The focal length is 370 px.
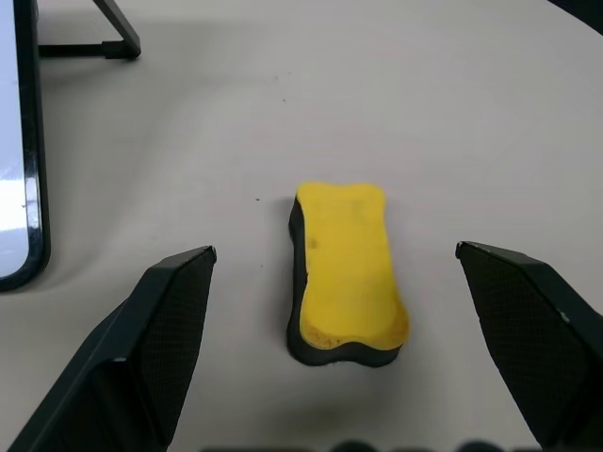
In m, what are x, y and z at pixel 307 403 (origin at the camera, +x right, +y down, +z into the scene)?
(0.003, 0.053, 0.109)

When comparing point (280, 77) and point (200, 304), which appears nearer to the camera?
point (200, 304)

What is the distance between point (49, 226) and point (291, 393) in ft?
0.309

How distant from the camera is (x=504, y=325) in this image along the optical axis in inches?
3.18

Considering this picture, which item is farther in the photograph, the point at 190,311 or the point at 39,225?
the point at 39,225

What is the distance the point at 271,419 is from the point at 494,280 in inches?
2.76

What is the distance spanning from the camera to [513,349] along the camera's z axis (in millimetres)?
77

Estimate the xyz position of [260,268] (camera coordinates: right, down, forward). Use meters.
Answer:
(-0.013, 0.016, 0.135)

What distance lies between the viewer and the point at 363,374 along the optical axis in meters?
0.116

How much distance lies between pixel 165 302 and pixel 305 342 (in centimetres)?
4.9

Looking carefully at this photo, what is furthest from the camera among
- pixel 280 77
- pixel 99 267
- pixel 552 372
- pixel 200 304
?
pixel 280 77

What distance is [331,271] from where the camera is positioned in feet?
0.387

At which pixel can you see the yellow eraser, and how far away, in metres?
(346, 273), 0.118 metres

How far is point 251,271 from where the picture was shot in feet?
0.440

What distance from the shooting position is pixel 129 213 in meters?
0.140

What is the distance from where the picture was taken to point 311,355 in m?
0.109

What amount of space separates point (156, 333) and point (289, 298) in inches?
2.73

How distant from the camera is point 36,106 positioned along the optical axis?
12.7 cm
